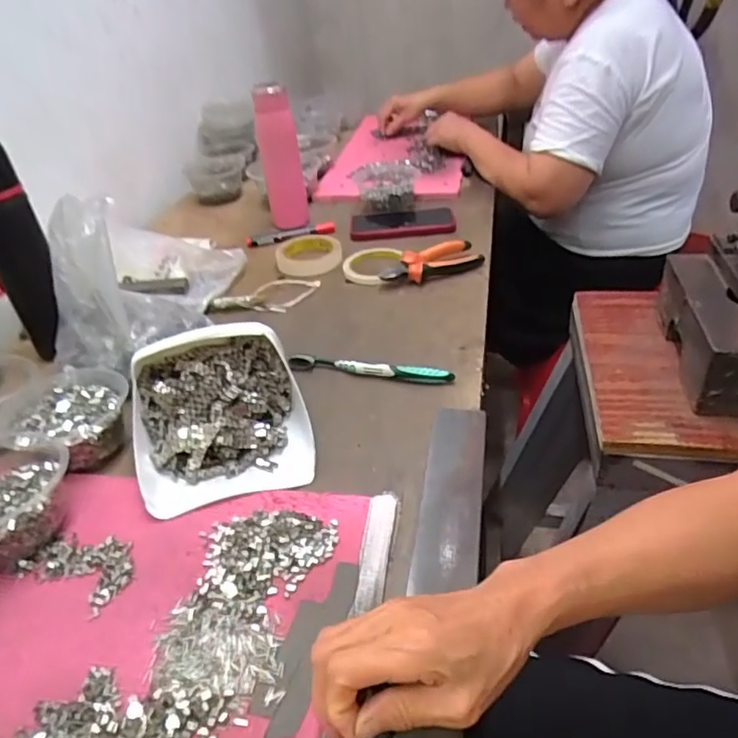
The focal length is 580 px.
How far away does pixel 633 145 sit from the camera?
96.3cm

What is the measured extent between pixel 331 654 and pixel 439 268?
1.859 ft

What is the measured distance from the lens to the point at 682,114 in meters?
0.970

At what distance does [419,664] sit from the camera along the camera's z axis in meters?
0.298

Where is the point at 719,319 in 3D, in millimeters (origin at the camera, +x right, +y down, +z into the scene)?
(351, -50, 582)

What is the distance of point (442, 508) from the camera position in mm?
470

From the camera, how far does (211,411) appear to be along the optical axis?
0.530 m

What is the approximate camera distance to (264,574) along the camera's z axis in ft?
1.397

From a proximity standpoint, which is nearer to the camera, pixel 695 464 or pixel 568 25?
pixel 695 464

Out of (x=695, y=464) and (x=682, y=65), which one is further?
(x=682, y=65)

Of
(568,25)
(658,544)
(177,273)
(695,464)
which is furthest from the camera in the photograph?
(568,25)

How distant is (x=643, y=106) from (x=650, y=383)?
54.3 centimetres

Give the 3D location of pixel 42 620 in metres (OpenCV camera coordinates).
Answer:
(-0.235, 0.182, 0.419)

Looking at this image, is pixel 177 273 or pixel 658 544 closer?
pixel 658 544

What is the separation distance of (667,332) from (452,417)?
12.23 inches

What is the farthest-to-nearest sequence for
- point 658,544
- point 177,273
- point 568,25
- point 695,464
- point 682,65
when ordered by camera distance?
point 568,25
point 682,65
point 177,273
point 695,464
point 658,544

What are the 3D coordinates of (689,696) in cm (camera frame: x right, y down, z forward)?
(26.4, 27.0, 47.9)

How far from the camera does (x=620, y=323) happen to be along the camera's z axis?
73.2 centimetres

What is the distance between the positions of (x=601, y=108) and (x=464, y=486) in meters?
0.730

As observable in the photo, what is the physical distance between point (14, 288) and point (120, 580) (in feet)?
1.347

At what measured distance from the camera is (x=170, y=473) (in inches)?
20.46

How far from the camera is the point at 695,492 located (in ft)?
1.292

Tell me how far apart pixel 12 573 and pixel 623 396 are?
590mm
